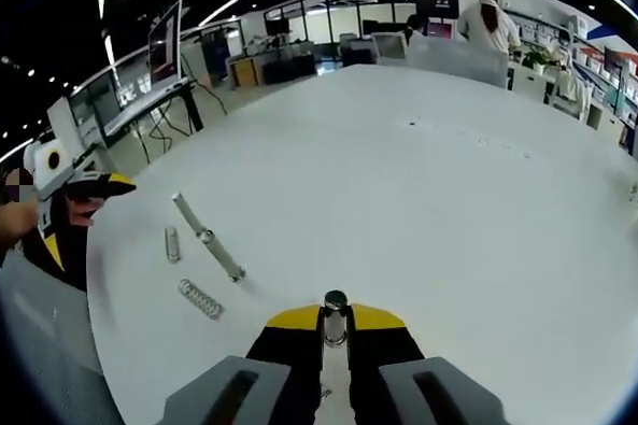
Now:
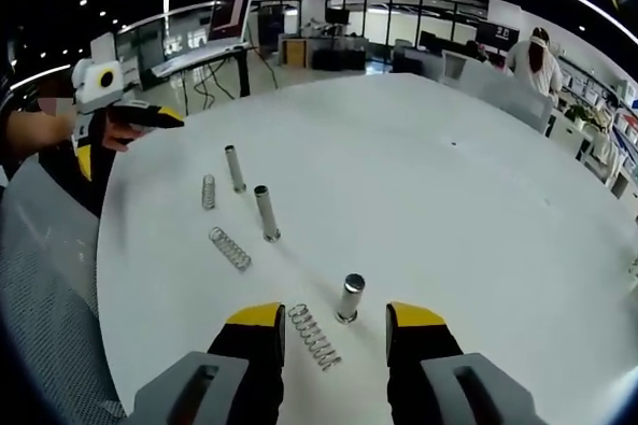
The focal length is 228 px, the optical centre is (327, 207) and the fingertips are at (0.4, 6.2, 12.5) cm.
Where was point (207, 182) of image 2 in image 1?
[169, 234]
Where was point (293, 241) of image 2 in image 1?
[259, 275]
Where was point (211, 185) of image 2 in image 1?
[174, 236]
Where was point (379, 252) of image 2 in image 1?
[352, 260]
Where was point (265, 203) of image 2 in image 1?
[216, 247]
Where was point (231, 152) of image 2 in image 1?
[181, 201]
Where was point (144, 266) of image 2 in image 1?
[131, 333]
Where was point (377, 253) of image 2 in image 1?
[349, 261]
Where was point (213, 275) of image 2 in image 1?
[190, 329]
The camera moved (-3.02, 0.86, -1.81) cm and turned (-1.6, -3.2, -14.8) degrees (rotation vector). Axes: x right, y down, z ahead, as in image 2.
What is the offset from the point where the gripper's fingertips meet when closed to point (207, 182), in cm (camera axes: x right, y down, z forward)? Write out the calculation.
Same point in image 1: (169, 234)
Lens distortion: too large to triangulate
Depth ≈ 25.9 cm
Right of the camera ≈ -15.3 cm
Down from the camera ≈ -3.2 cm
From the fingertips = (right, down, depth) - fingertips = (-15.3, -3.2, 25.9) - (0.4, 6.2, 12.5) = (-15.7, -9.4, 13.4) cm
Would the fingertips close on that exact spot? no
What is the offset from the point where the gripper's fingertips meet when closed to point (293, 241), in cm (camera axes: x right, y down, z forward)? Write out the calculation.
Same point in image 1: (259, 275)
Lens distortion: too large to triangulate
Depth ≈ 20.9 cm
Right of the camera = (x - centre x) · depth / focal length = (293 - 327) · 20.9 / 228 = -3.1 cm
Down from the camera = (y - centre y) · depth / focal length = (241 - 207) · 20.9 / 228 = 3.1 cm
From the fingertips = (right, down, depth) - fingertips = (-3.1, 3.1, 20.9) - (0.4, 6.2, 12.5) = (-3.5, -3.1, 8.4) cm
Would the fingertips close on that exact spot? no
